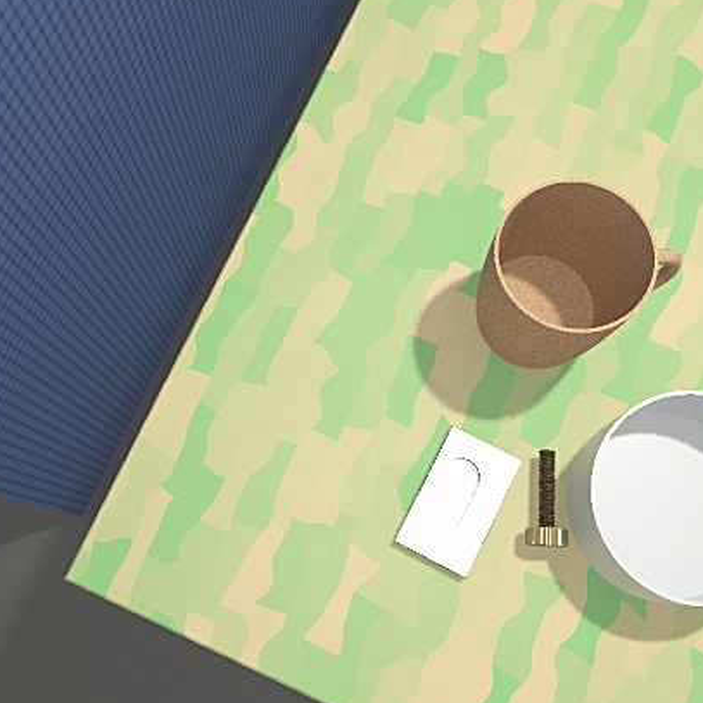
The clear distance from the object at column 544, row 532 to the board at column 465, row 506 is 1 cm.
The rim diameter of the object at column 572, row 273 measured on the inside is 9 cm.
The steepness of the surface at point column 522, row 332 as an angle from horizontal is 89°.
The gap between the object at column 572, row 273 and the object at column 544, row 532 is 6 cm.
